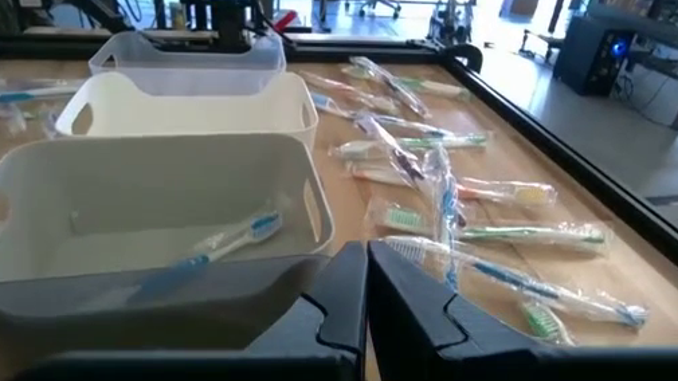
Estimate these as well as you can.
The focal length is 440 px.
[request] how far away is point (184, 321) from the camera in this shot
[reply] Around 21.5 centimeters.
[request] how far away is point (635, 24) from the camera in this shot
[reply] Around 308.4 centimeters.
[request] how far away is point (42, 286) from the camera in this shot
[reply] Around 19.9 centimeters.
[request] how far away is point (86, 321) from the camera in this shot
[reply] Around 20.0 centimeters.
[request] how far away is point (677, 309) from the camera in this shot
[reply] Around 32.1 centimeters.
[request] how far away is point (408, 8) from the camera in this shot
[reply] Around 415.3 centimeters.
[request] How much distance separates the camera from point (422, 354)?
[reply] It's about 6.9 centimeters away.
